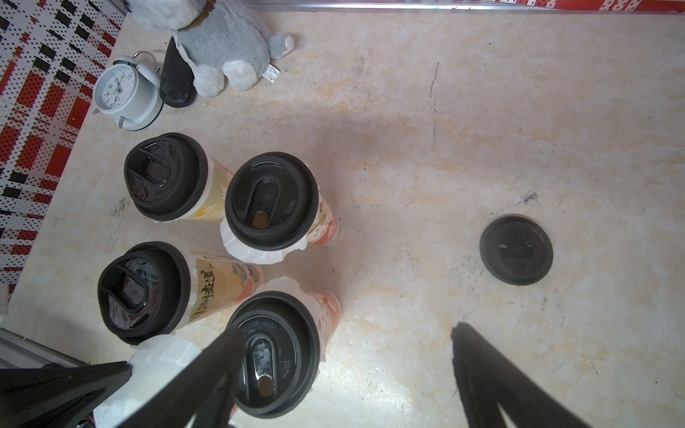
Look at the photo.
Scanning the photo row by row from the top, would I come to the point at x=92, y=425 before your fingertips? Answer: No.
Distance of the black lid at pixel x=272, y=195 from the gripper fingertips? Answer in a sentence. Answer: Distance from the claw tips to the black lid at pixel x=272, y=195 is estimated at 155 mm.
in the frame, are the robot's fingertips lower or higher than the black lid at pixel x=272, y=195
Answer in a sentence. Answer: In the frame, the robot's fingertips appear lower than the black lid at pixel x=272, y=195.
